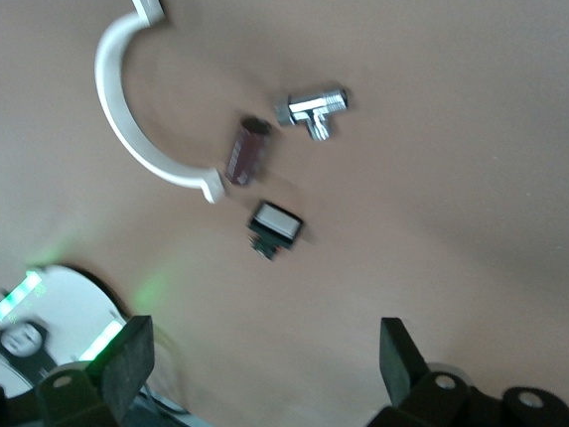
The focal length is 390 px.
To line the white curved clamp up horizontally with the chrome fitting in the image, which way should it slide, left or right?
right

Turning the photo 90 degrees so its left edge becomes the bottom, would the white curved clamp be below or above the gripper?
below

